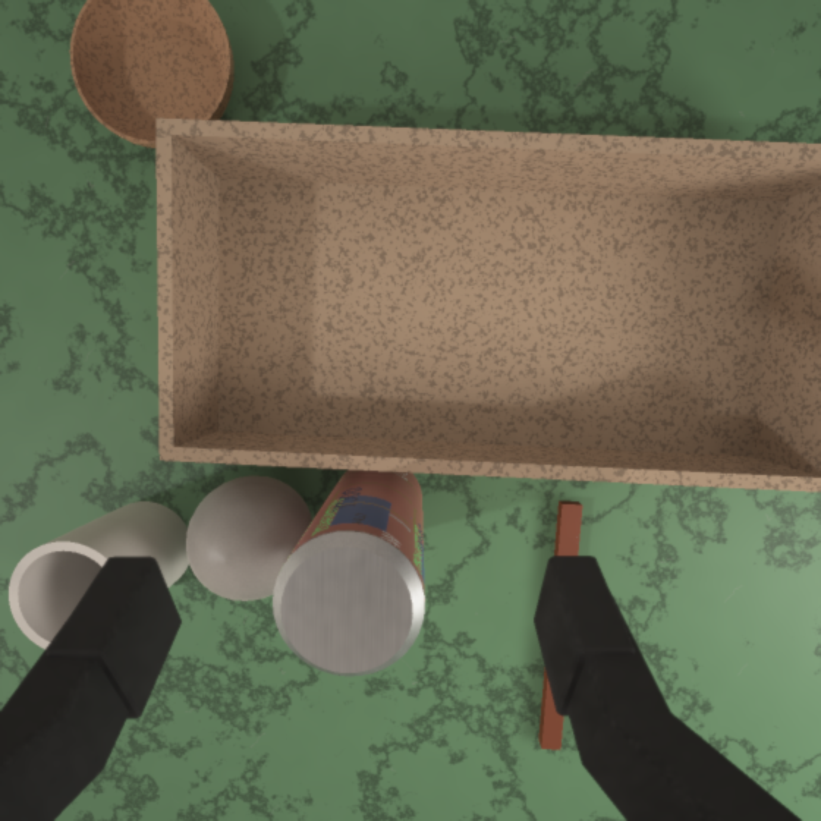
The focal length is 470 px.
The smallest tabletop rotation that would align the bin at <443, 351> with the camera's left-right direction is 3 deg.
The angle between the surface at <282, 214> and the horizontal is 0 deg.
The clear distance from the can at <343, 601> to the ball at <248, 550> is 0.009m.
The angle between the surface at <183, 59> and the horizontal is 0 deg.
